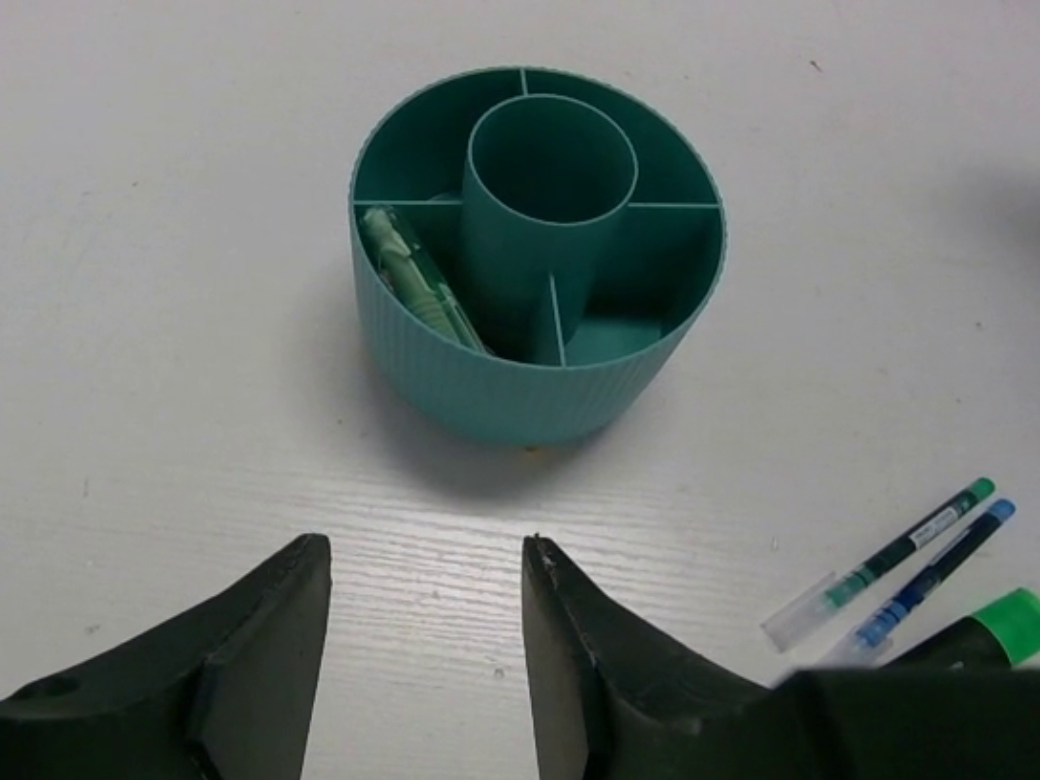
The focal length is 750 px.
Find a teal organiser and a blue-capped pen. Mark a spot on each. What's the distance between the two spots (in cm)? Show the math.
Teal organiser: at (564, 297), depth ~ 29.5 cm
Blue-capped pen: at (861, 645), depth ~ 32.6 cm
Difference across the image ~ 19.8 cm
Depth difference = 32.6 - 29.5 = 3.1 cm
Straight-line distance = sqrt(difference across the image**2 + depth difference**2) = sqrt(19.8**2 + 3.1**2) = 20.0 cm
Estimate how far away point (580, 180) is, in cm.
29.6
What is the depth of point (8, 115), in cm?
40.5
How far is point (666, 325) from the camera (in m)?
0.337
